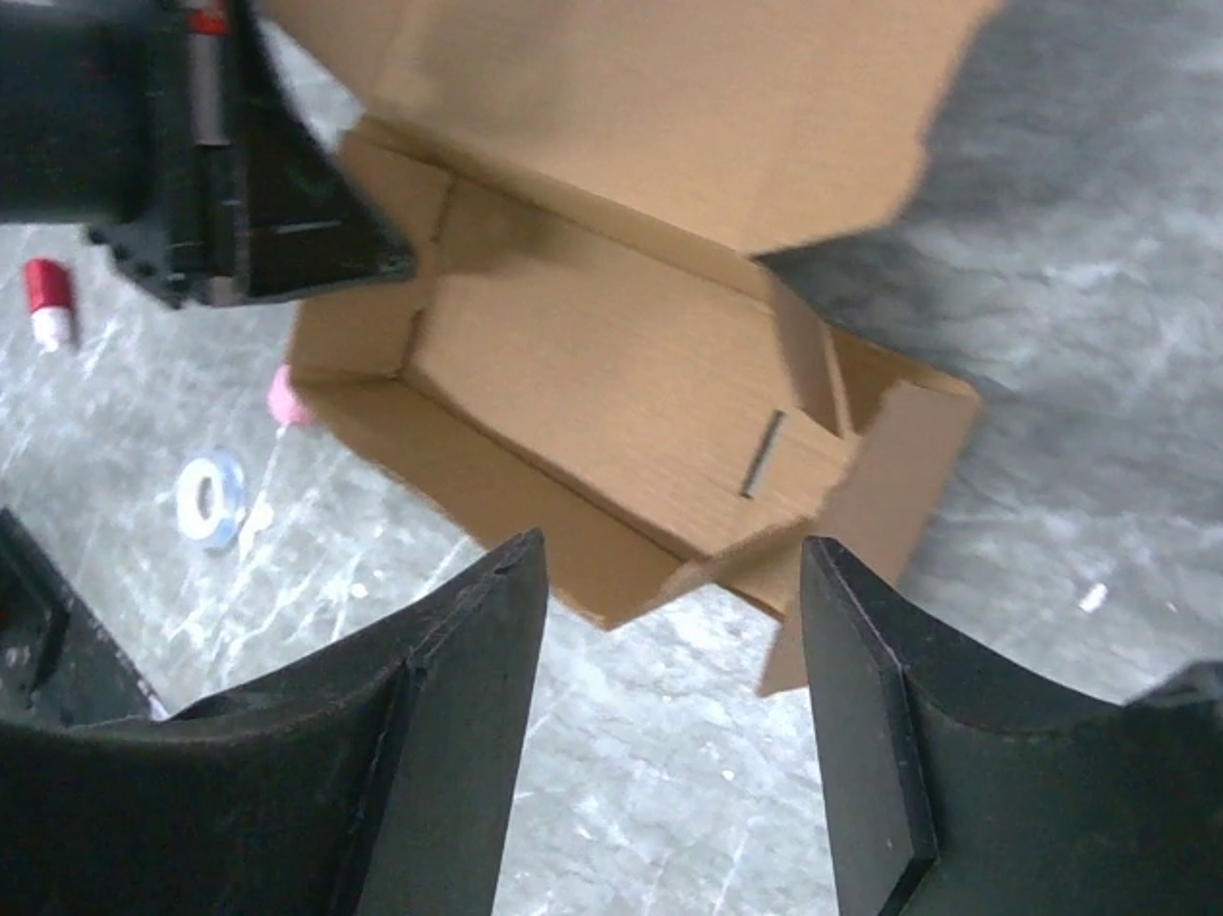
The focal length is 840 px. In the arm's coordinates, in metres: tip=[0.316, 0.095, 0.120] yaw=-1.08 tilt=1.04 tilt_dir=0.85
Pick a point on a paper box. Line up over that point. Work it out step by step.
Paper box: at (615, 138)
Going straight down, the gripper lands at: (886, 536)
Offset right in the image ≈ -0.056 m
Offset up in the image ≈ 0.110 m
Image right, in the arm's axes = (cos(yaw), sin(yaw)) = (cos(-1.08), sin(-1.08)) = (0.471, -0.882)
Image up, in the arm's axes = (-sin(yaw), cos(yaw)) = (0.882, 0.471)
Move = offset right × image right + offset up × image up = -0.056 × (0.471, -0.882) + 0.110 × (0.882, 0.471) = (0.071, 0.101) m
New position = tip + move = (0.316, 0.095) + (0.071, 0.101) = (0.387, 0.196) m
Distance to move = √(0.071² + 0.101²) = 0.123 m
Already lined up (within 0.02 m)? 0.123 ≥ 0.02, so no
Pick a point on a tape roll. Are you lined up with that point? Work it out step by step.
Tape roll: at (211, 501)
Going straight down, the gripper lands at: (886, 536)
Offset right in the image ≈ -0.354 m
Offset up in the image ≈ 0.011 m
Image right, in the arm's axes = (cos(yaw), sin(yaw)) = (cos(-1.08), sin(-1.08)) = (0.471, -0.882)
Image up, in the arm's axes = (-sin(yaw), cos(yaw)) = (0.882, 0.471)
Move = offset right × image right + offset up × image up = -0.354 × (0.471, -0.882) + 0.011 × (0.882, 0.471) = (-0.157, 0.317) m
New position = tip + move = (0.316, 0.095) + (-0.157, 0.317) = (0.159, 0.412) m
Distance to move = √((-0.157)² + 0.317²) = 0.354 m
Lined up (within 0.02 m)? 0.354 ≥ 0.02, so no
